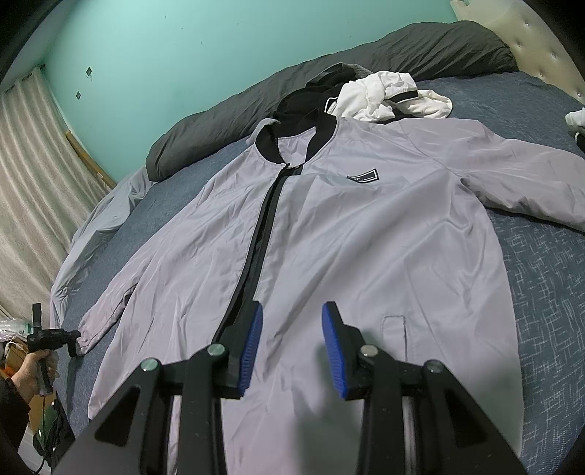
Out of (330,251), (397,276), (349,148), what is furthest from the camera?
(349,148)

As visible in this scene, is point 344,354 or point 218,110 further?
point 218,110

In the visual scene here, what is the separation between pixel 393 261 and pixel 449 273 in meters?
0.05

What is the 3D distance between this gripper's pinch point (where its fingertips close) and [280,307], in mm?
63

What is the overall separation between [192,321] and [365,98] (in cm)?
48.0

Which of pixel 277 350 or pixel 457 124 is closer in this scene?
pixel 277 350

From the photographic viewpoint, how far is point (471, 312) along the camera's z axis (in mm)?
113

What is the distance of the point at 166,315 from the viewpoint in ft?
0.84

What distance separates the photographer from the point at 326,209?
0.24 meters

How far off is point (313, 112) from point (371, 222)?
33.0 cm

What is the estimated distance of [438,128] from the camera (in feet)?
0.81

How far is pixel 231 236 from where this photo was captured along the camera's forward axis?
11.66 inches

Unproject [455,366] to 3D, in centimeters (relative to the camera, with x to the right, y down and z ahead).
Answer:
(9.9, 7.0, 9.7)

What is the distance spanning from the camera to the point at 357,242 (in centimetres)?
18.9

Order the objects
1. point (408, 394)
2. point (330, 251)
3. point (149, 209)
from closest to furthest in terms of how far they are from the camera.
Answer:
point (408, 394), point (330, 251), point (149, 209)

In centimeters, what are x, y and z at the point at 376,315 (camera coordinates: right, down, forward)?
(6.1, 4.7, 15.1)

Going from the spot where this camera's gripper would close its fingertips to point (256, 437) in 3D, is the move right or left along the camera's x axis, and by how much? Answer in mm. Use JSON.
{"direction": "left", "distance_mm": 26}

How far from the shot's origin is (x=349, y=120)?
1.193ft

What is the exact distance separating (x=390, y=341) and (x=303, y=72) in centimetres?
85.2

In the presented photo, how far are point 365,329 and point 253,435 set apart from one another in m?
0.11

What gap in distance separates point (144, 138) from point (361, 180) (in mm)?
1469

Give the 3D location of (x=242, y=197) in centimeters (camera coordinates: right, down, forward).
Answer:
(-7.8, -8.5, 35.1)

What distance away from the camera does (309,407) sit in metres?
0.12

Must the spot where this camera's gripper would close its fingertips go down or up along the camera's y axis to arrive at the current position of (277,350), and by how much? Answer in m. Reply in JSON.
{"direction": "down", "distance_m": 0.042}

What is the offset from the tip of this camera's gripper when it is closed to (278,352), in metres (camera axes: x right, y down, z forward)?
(-0.012, 0.042, 0.035)

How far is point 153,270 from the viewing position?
335mm

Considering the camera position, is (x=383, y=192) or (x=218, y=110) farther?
(x=218, y=110)
